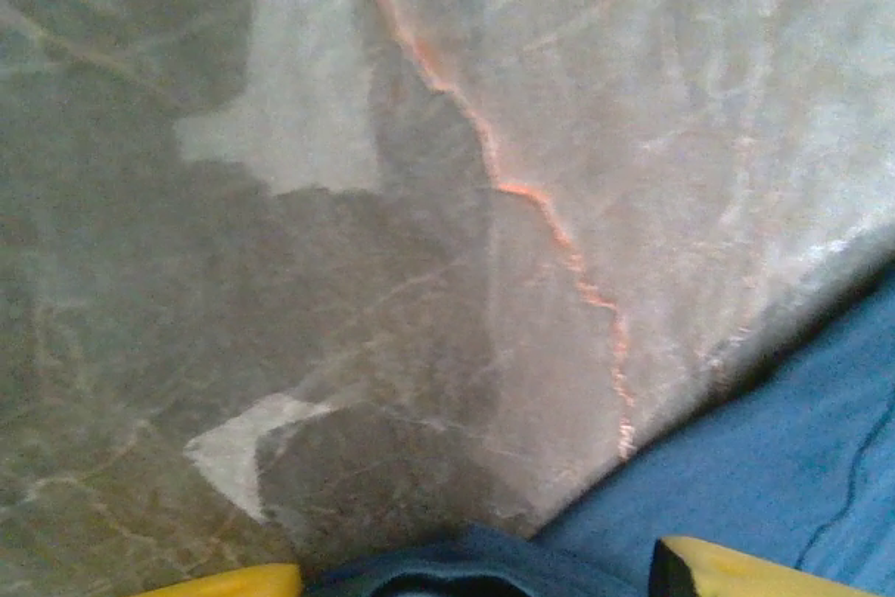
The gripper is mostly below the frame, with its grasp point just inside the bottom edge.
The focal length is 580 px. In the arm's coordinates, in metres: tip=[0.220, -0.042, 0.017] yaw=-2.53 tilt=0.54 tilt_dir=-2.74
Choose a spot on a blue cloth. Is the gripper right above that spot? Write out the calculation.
Blue cloth: pixel (814, 475)
Spot straight below the gripper: (468, 564)
Error right in the image ≈ 0.096 m
Error up in the image ≈ -0.025 m, after correcting for the viewing angle (in raw pixels, the point is above the landing spot)
Image right, in the arm's axes = (cos(yaw), sin(yaw)) = (cos(-2.53), sin(-2.53)) = (-0.819, -0.574)
Image up, in the arm's axes = (-sin(yaw), cos(yaw)) = (0.574, -0.819)
Move = error right × image right + error up × image up = 0.096 × (-0.819, -0.574) + (-0.025) × (0.574, -0.819) = (-0.093, -0.035) m
Goal = tip + move = (0.220, -0.042) + (-0.093, -0.035) = (0.127, -0.077) m
Length of the move = √((-0.093)² + (-0.035)²) = 0.099 m
Lined up (within 0.02 m)? 0.099 ≥ 0.02, so no
